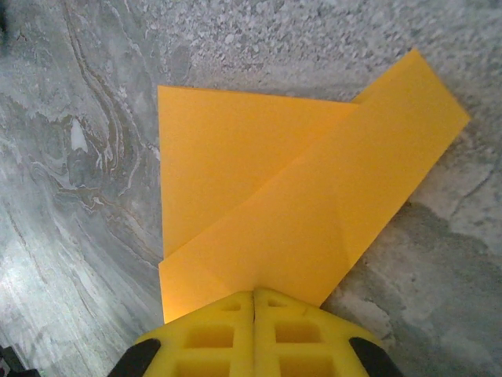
How far across, left or right, is the orange-yellow paper near (281, 186) from the jaws?
right by 6 millimetres
Give the up/down error between the gripper's forward axis and the orange-yellow paper near (281, 186), measured in the wrist camera view.
Options: up by 39 millimetres | down by 39 millimetres
up by 39 millimetres
Estimate the camera's range to the orange-yellow paper near (281, 186).
Options: 78 millimetres | 22 millimetres | 11 millimetres | 41 millimetres
78 millimetres
